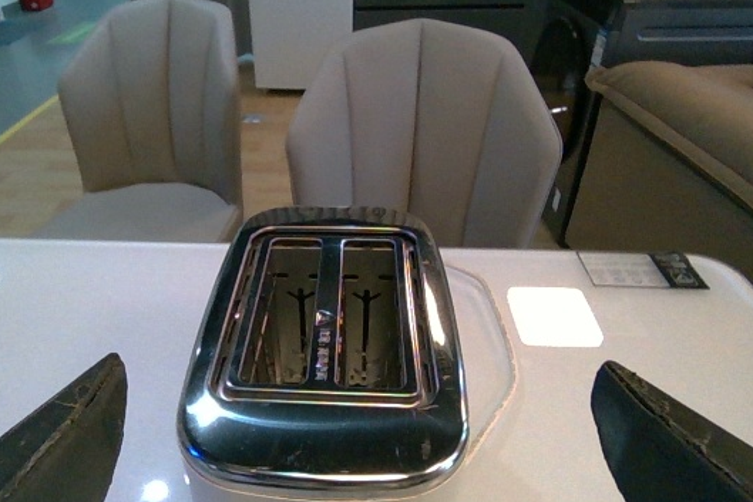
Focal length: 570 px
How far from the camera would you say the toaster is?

Somewhere near 27.9 cm.

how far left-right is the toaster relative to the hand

Roughly 0.3 cm left.

